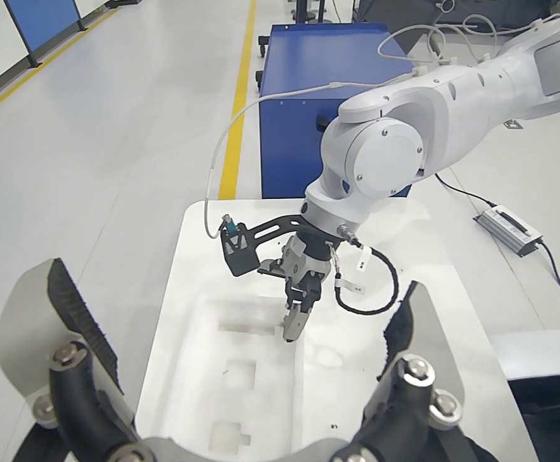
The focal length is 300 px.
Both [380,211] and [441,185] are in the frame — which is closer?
[380,211]

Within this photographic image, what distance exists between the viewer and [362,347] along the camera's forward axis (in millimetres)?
520

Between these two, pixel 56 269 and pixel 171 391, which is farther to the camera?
pixel 171 391

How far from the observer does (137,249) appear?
1429 mm

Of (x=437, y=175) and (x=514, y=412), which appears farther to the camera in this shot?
(x=437, y=175)

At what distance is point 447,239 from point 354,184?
4.718 feet

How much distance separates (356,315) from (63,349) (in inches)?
21.61

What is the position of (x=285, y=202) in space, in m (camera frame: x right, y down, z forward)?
(0.012, -0.072, 0.790)

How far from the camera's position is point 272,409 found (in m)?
0.412

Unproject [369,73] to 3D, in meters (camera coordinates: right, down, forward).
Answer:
(0.225, -0.398, 0.826)

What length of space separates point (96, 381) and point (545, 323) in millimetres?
1650

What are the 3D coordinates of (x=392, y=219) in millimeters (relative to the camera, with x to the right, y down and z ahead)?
(266, -26, 753)

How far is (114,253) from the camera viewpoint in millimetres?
1412

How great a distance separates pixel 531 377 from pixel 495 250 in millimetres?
910

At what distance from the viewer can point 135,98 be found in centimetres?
261.6

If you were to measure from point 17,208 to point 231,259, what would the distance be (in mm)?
1977

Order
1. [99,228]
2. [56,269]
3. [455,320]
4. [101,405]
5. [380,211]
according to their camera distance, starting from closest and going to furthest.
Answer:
[101,405]
[56,269]
[455,320]
[380,211]
[99,228]

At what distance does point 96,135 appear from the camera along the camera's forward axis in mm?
2196

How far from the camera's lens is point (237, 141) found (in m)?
2.127

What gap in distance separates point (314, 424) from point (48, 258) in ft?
5.066

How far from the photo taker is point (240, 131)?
2215mm

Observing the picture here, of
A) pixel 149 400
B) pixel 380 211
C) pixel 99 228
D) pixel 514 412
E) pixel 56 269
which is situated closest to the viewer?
pixel 56 269

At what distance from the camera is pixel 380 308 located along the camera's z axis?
1.894 feet
